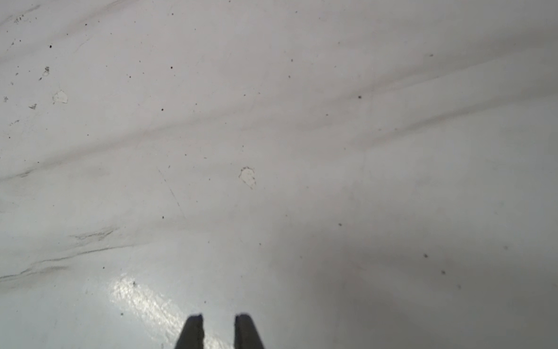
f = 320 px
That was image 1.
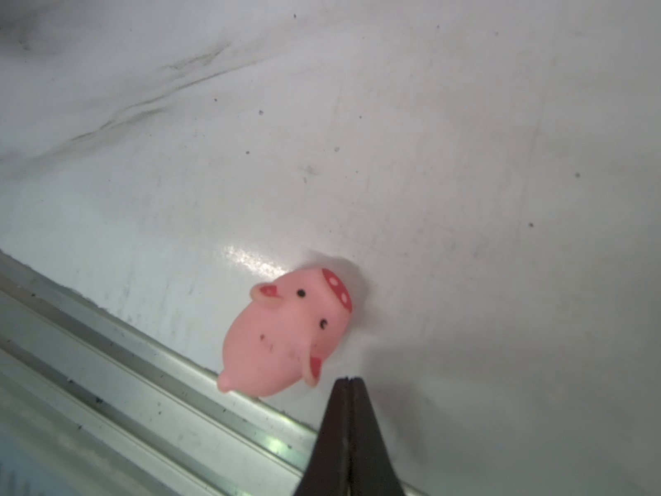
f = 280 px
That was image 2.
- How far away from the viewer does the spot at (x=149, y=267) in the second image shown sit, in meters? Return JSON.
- {"result_m": 0.131}
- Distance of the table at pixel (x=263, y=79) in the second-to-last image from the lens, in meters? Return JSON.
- {"result_m": 0.163}
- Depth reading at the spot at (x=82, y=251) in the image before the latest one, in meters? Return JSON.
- {"result_m": 0.165}
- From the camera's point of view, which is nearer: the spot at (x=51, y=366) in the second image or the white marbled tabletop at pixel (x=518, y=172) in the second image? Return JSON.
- {"result": "white marbled tabletop at pixel (x=518, y=172) in the second image"}
